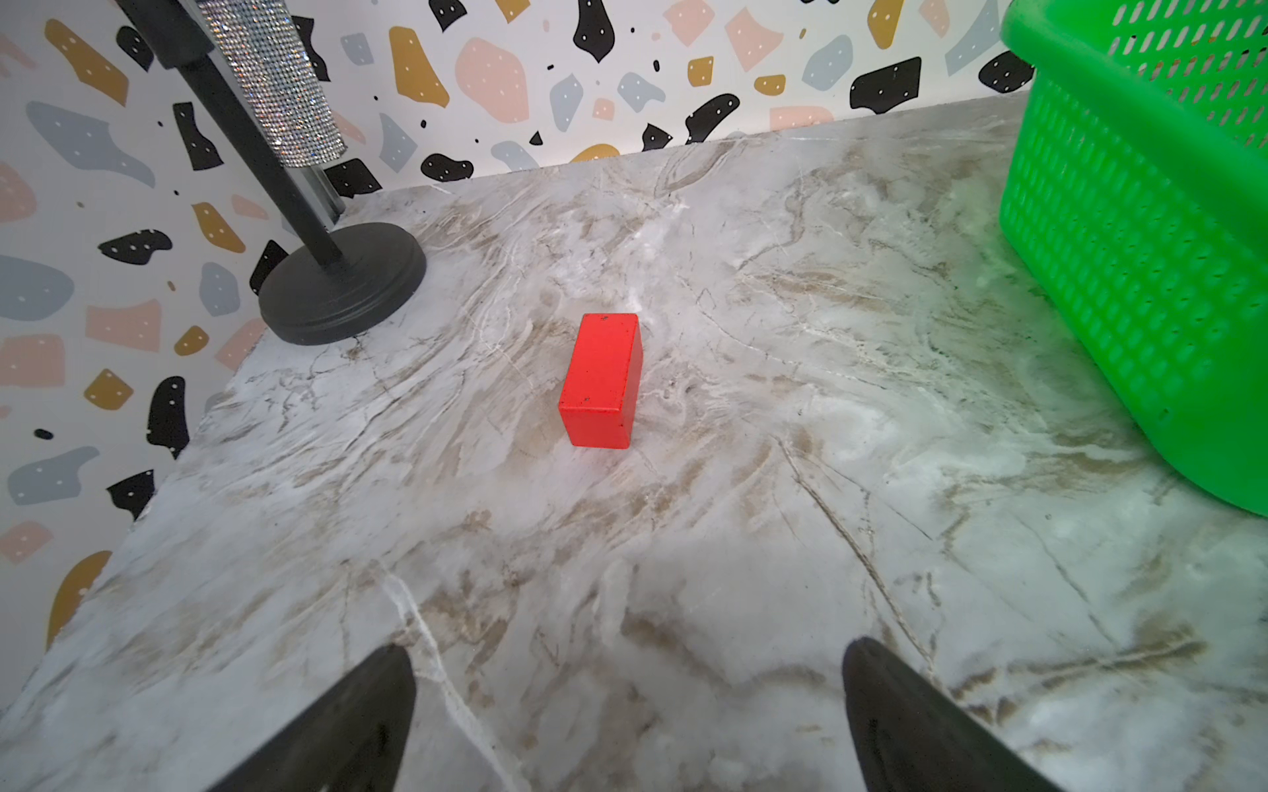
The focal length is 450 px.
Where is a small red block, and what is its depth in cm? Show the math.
Location: (601, 386)
Edges: (591, 446), (611, 313)
Apparent size = √((611 − 591)² + (446 − 313)²) = 134 px
Physical size ≈ 6.2 cm
Distance from the camera = focal length × physical size ÷ apparent size = 450 × 6.2 ÷ 134 = 20.8 cm
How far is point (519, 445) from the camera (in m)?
0.22
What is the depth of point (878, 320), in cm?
23.3
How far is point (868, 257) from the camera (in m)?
0.26
